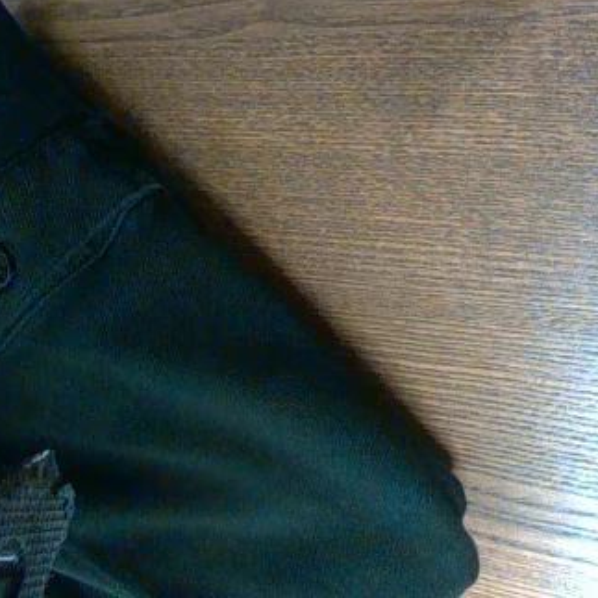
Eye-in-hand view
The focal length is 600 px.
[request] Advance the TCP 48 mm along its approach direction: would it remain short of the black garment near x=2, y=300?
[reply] yes
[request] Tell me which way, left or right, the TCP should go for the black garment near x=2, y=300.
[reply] left
